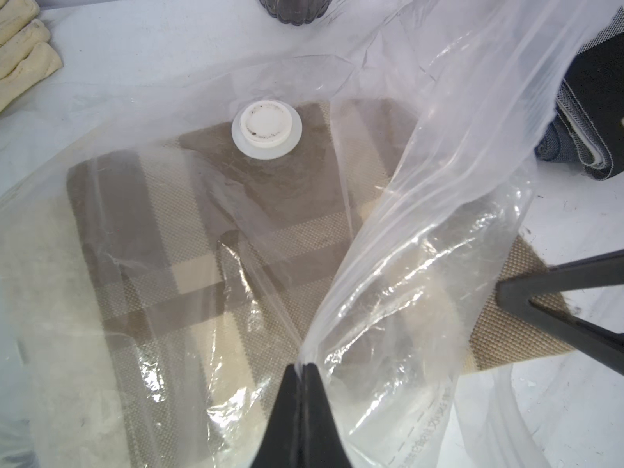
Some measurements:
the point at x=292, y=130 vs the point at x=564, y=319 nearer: the point at x=564, y=319
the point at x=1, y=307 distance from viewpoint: 24 cm
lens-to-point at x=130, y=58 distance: 30 cm
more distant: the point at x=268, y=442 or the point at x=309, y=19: the point at x=309, y=19
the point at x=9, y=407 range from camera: 23 cm
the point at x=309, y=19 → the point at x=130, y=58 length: 22 cm
